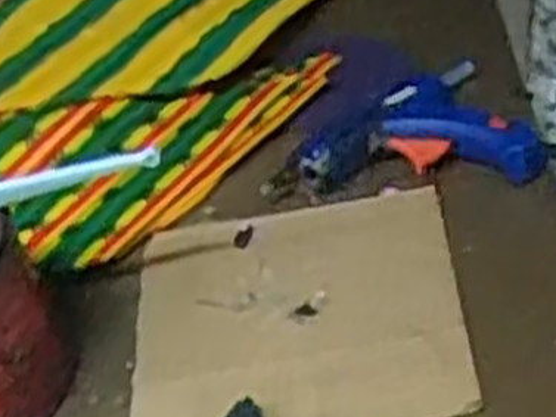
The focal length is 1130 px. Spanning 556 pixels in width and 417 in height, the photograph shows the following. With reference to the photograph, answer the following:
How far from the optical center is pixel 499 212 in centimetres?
57.8

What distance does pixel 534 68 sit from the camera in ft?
2.107

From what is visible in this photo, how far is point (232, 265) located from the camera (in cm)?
59.2

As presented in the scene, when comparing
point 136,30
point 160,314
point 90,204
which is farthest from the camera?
point 136,30

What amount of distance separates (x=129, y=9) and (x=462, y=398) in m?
0.437

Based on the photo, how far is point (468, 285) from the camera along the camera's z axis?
1.730ft

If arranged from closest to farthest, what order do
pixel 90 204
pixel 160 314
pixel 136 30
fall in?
1. pixel 160 314
2. pixel 90 204
3. pixel 136 30

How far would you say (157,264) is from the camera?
60.2 centimetres

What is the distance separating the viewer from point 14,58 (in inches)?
32.97

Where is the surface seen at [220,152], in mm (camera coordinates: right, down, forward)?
(-31, -31, 641)

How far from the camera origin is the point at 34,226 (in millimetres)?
617

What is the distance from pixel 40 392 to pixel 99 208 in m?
0.141

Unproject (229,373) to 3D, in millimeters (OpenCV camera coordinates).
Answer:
(-22, 76, 523)

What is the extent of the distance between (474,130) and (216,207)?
0.145 metres

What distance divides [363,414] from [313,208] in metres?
0.153

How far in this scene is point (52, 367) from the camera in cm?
52.0

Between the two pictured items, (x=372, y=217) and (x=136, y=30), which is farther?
(x=136, y=30)

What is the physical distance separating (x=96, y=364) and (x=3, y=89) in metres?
0.365

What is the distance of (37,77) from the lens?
2.785ft

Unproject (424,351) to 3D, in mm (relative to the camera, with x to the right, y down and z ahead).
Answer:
(66, 64, 504)

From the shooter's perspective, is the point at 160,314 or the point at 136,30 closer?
the point at 160,314

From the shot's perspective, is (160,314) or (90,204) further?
(90,204)

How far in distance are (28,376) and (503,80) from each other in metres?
0.325
